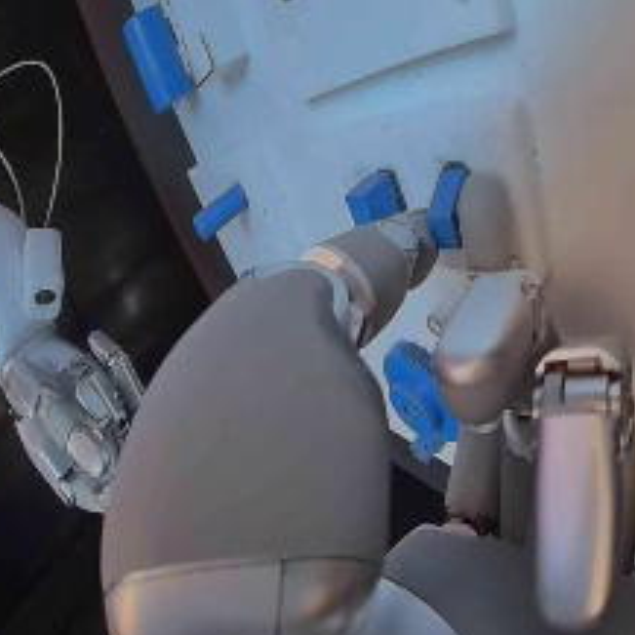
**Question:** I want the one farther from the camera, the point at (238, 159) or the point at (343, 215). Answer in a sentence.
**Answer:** It would be the point at (238, 159).

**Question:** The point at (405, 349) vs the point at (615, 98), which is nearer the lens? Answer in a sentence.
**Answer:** The point at (615, 98) is closer to the camera.

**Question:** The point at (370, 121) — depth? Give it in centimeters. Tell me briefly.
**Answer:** Roughly 14.8 cm from the viewpoint.

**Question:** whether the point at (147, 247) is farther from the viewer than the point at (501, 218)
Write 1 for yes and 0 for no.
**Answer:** 1

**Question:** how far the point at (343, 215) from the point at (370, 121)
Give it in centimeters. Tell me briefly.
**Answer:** Around 5.3 cm.

